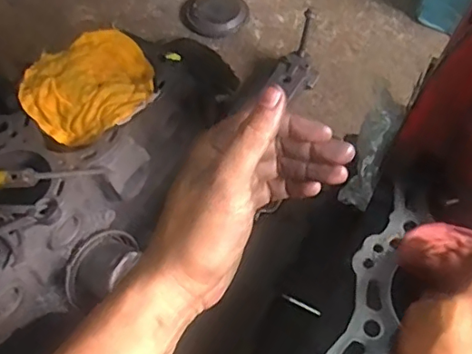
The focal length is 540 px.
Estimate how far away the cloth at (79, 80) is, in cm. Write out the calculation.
Endpoints: (30, 117), (142, 51)
Real size ≈ 16.3 cm
Size in pixels = sqrt((142 - 30)^2 + (117 - 51)^2) = 130 px
Distance from the camera = focal length * real size / size in pixels = 540 * 16.3 / 130 = 67.7 cm
